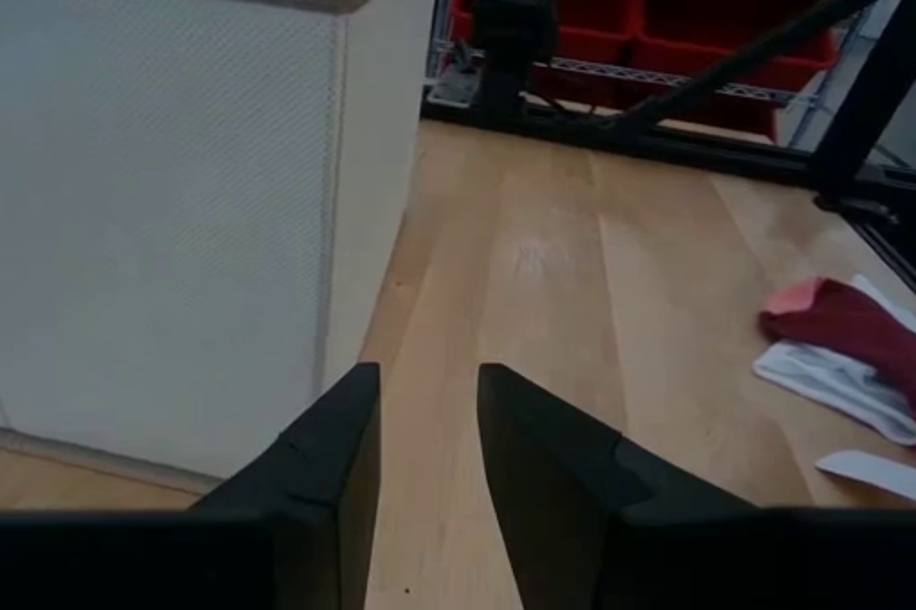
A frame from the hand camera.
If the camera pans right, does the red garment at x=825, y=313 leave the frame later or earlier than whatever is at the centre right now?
later
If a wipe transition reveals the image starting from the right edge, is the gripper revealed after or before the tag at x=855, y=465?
after
